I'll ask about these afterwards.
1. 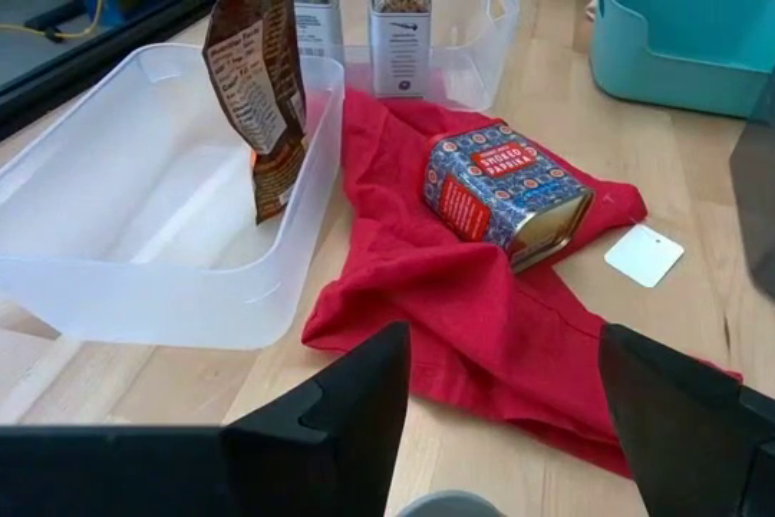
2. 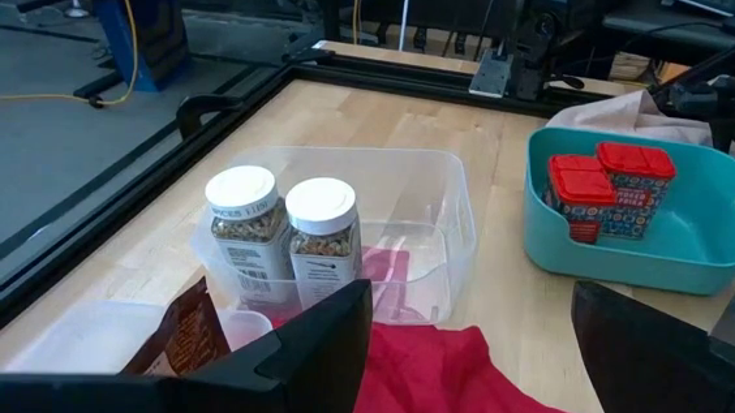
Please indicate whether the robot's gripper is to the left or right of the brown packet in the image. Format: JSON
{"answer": "right"}
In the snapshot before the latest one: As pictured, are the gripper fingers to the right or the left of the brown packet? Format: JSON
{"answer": "right"}
